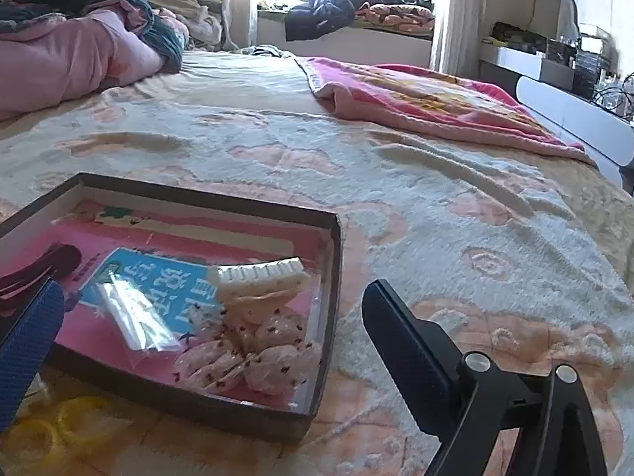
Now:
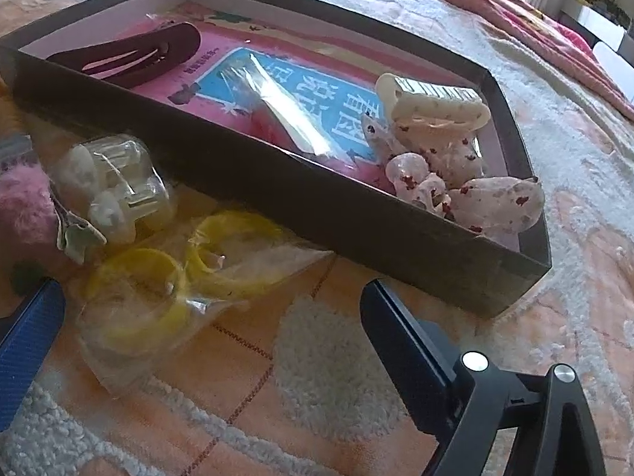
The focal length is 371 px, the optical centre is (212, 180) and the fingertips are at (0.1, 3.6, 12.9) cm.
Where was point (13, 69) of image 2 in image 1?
out of view
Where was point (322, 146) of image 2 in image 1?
[157, 338]
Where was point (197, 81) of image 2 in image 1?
[81, 289]
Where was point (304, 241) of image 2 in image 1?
[140, 408]
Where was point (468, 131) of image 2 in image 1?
[288, 297]
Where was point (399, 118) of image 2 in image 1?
[223, 301]
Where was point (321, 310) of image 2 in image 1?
[144, 450]
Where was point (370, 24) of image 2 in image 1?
[229, 202]
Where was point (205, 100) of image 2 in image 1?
[84, 306]
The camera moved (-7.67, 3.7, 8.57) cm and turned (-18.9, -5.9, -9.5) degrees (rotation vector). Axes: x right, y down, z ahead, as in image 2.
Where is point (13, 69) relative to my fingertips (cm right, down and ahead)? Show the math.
In image 1: out of view, so can't triangulate
Depth by eye ≈ 17.9 cm
Right of the camera ≈ -11.1 cm
Down from the camera ≈ -6.2 cm
Offset = (right, down, depth) − fingertips = (-11.1, -6.2, 17.9) − (0.1, 3.6, 12.9) = (-11.2, -9.8, 5.0) cm
Between the fingers? no
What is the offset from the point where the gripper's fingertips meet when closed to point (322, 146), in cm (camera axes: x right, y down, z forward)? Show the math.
In image 1: (157, 338)
Lens distortion: too large to triangulate
Depth by eye ≈ 16.8 cm
Right of the camera = (x − centre x) × depth ÷ focal length = (322 − 212) × 16.8 ÷ 371 = 5.0 cm
Down from the camera = (y − centre y) × depth ÷ focal length = (146 − 180) × 16.8 ÷ 371 = -1.5 cm
Offset = (right, down, depth) − fingertips = (5.0, -1.5, 16.8) − (0.1, 3.6, 12.9) = (4.9, -5.1, 3.9) cm
Between the fingers? no
